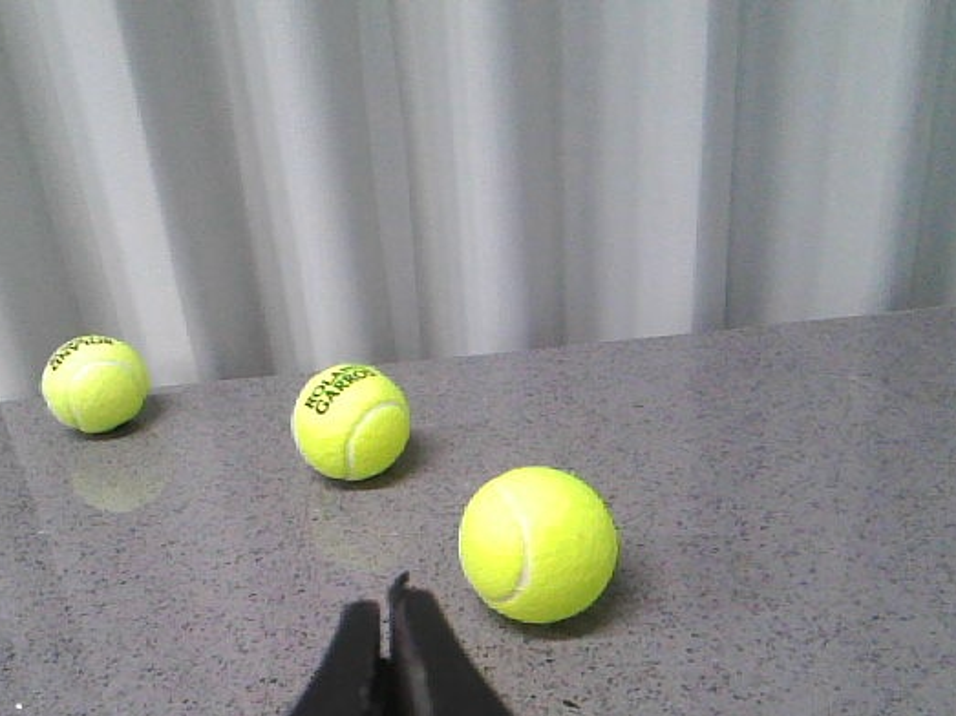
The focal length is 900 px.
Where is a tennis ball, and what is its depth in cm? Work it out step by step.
Location: (536, 537)
Opposite edges: (459, 545), (618, 545)
Apparent size = 618 - 459 = 159 px
Real size ≈ 6.6 cm
Distance = focal length · real size / apparent size = 900 · 6.6 / 159 = 37.4 cm
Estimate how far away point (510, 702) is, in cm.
35.3
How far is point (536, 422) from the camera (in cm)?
56.6
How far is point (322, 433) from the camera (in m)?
0.494
